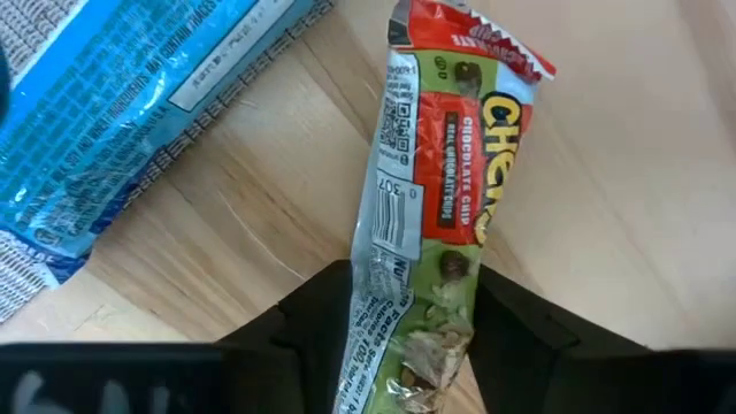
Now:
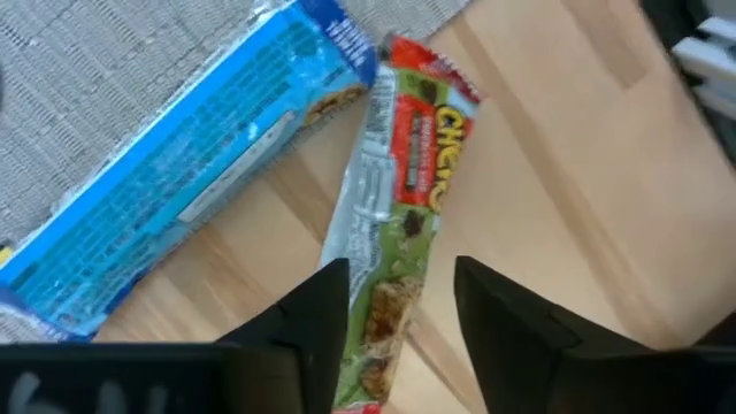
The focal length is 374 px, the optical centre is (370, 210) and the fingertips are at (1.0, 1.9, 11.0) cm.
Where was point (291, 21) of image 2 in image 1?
out of view
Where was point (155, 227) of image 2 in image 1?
[142, 113]
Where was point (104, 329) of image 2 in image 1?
[99, 248]
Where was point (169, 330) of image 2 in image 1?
[184, 255]
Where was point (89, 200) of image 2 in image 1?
[47, 72]
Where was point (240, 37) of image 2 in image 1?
out of view
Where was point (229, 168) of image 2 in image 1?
[236, 27]
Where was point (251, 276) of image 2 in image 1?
[279, 191]
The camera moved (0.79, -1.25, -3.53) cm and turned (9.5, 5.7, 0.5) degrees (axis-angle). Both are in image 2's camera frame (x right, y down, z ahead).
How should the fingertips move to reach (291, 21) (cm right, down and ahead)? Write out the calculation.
In image 1: out of view, so can't triangulate
Depth ≈ 11.1 cm
Right of the camera = (x − centre x) × depth / focal length = (291 − 370) × 11.1 / 374 = -2.3 cm
Down from the camera = (y − centre y) × depth / focal length = (21 − 210) × 11.1 / 374 = -5.6 cm
Offset = (right, down, depth) − fingertips = (-2.3, -5.6, 11.1) − (1.0, 1.9, 11.0) = (-3.3, -7.5, 0.1) cm
Would the fingertips close on that exact spot? no
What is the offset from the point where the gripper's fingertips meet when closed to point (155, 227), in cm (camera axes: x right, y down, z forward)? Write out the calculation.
In image 1: (142, 113)
Lens distortion: small
With the camera's turn undone = (142, 113) rotated by (-9.5, -5.7, -0.5) degrees = (95, 175)
Shift in x = 95 − 155 = -60 px
Pixels from centre = 95 − 370 = -275 px
Depth = (focal length × move right − pixels from centre × move ahead) / shift = (374 × 0.79 − (-275) × (-3.53)) / (-60) = (295.46 − 970.75) / (-60) = -675.29 / (-60) = 11.3 cm
Right of the camera = (x − centre x) × depth / focal length = (155 − 370) × 11.3 / 374 = -6.5 cm
Down from the camera = (y − centre y) × depth / focal length = (227 − 210) × 11.3 / 374 = 0.5 cm
Offset = (right, down, depth) − fingertips = (-6.5, 0.5, 11.3) − (1.0, 1.9, 11.0) = (-7.5, -1.4, 0.3) cm
Would the fingertips close on that exact spot? no
